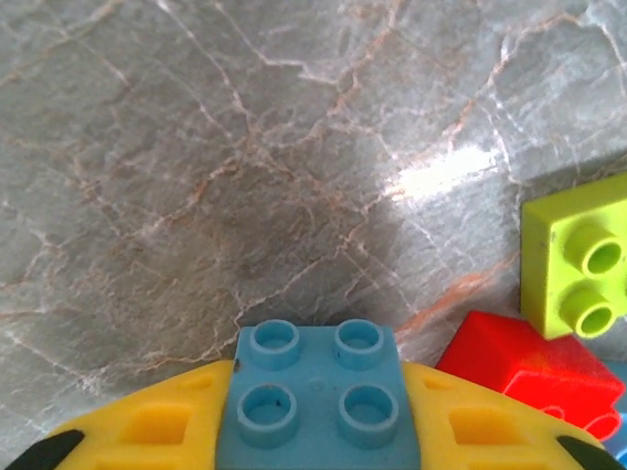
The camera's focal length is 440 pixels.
- depth reading for the spot at (473, 139): 3.2 in
- closest to lens, the spot at (548, 323) or the spot at (423, 24): The spot at (423, 24)
- the light blue lego @ (317, 406) range from camera: 3.0 in
- 3D distance between the spot at (548, 323) and the light blue lego @ (317, 406): 2.2 in
- proximity winner the spot at (612, 292) vs the spot at (478, 406): The spot at (478, 406)
- camera range to the spot at (159, 274): 3.2 in
